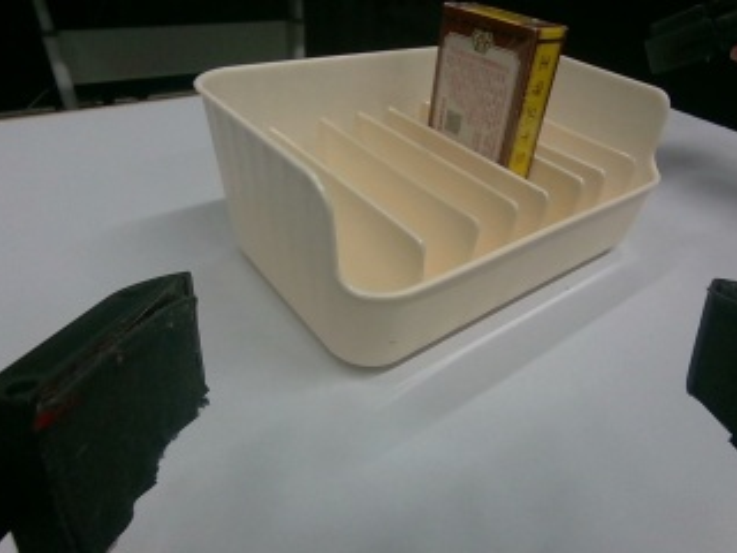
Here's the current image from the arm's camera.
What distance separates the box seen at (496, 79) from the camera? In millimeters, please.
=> About 248 mm.
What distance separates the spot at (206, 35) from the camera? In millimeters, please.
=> About 1713 mm.
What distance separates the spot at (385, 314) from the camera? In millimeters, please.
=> About 189 mm.
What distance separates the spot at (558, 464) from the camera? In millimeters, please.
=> About 188 mm.
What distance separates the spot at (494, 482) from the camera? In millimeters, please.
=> About 181 mm.
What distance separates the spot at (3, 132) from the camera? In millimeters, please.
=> About 386 mm.
